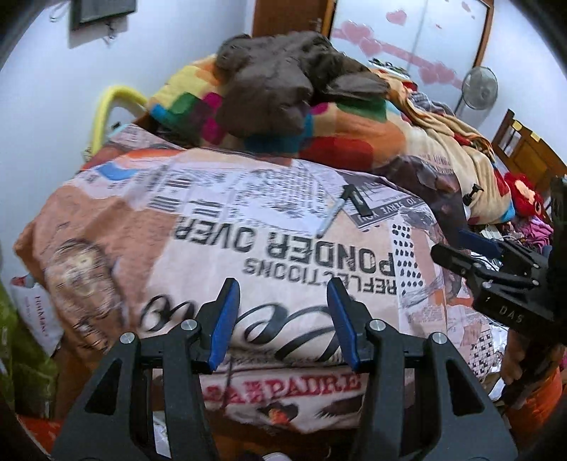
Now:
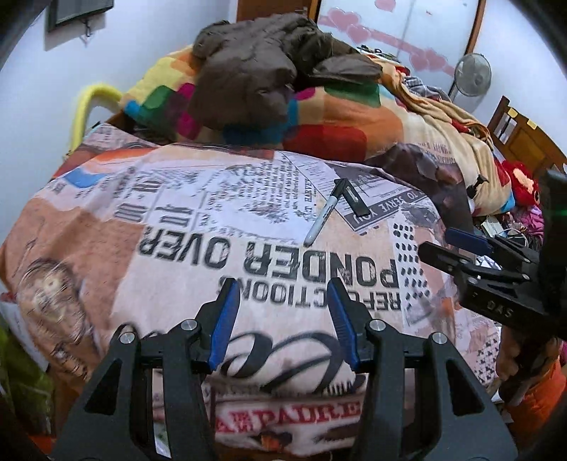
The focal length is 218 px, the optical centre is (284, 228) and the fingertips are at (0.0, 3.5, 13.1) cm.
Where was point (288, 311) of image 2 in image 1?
[302, 288]
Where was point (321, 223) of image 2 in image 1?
[330, 220]
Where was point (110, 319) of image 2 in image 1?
[143, 293]
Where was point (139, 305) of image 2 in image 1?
[172, 280]
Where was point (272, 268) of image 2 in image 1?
[289, 253]
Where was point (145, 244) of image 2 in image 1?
[179, 231]
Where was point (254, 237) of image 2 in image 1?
[275, 228]
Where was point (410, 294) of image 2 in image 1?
[405, 283]
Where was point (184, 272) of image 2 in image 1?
[215, 254]
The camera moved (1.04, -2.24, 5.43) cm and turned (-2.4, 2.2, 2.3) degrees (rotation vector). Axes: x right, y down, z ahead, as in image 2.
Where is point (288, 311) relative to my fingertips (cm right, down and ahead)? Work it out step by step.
In image 1: (302, 288)
Lens distortion: too large to triangulate
Depth ≈ 21.1 cm
Right of the camera ≈ 0.5 cm
Down from the camera ≈ 8.5 cm
Offset = (right, down, depth) − fingertips = (0.5, 8.5, 21.1) − (0.0, 3.5, 13.1) = (0.5, 5.0, 8.0) cm
Between the fingers? no
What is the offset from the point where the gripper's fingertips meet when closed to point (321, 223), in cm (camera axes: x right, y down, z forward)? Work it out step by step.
In image 1: (330, 220)
Lens distortion: small
With the camera's turn undone = (330, 220) rotated by (2.4, -2.2, -2.3) degrees = (321, 209)
Shift in y = 209 − 223 = -14 px
Pixels from centre = 209 − 228 = -19 px
Depth = (focal length × move down − pixels from centre × move ahead) ÷ shift = (218 × (-2.24) − (-19) × 5.43) ÷ (-14) = (-488.32 − (-103.17)) ÷ (-14) = -385.15 ÷ (-14) = 27.5 cm
Right of the camera = (x − centre x) × depth ÷ focal length = (321 − 284) × 27.5 ÷ 218 = 4.7 cm
Down from the camera = (y − centre y) × depth ÷ focal length = (223 − 228) × 27.5 ÷ 218 = -0.6 cm
Offset = (right, down, depth) − fingertips = (4.7, -0.6, 27.5) − (0.0, 3.5, 13.1) = (4.7, -4.1, 14.4) cm
Between the fingers? no
